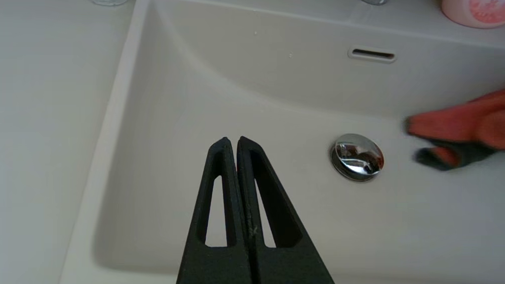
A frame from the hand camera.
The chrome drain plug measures 3 in across.
